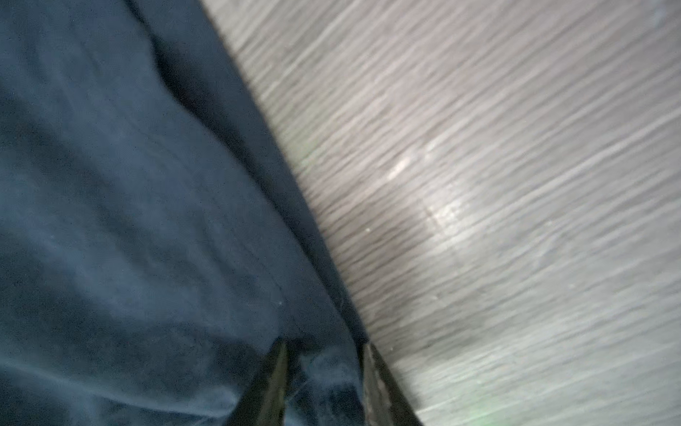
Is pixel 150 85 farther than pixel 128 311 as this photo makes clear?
No

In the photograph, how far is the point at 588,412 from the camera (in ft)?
0.29

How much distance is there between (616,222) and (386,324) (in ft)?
0.23

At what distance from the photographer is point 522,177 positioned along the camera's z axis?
67 millimetres

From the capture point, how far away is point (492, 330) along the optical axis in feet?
0.27

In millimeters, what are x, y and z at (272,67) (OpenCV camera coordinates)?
(-18, -36, 65)

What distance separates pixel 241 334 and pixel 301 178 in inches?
2.43

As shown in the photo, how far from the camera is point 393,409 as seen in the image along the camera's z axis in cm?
6.2

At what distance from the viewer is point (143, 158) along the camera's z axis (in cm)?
7.0

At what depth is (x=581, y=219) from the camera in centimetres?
6.9

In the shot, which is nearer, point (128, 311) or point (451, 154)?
point (451, 154)

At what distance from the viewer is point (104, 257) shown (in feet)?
0.26

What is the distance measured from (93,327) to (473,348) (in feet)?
0.46

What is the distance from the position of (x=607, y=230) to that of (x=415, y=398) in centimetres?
8.1

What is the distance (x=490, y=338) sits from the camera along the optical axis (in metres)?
0.08

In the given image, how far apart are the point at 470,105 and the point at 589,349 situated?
8.3 cm

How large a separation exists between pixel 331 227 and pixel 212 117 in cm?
4.6

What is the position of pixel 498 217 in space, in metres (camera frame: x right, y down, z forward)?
(0.045, 0.001, 0.071)

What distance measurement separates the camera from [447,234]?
0.07 metres

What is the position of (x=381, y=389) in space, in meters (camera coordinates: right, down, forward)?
(0.011, 0.046, 0.069)

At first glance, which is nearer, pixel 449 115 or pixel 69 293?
pixel 449 115
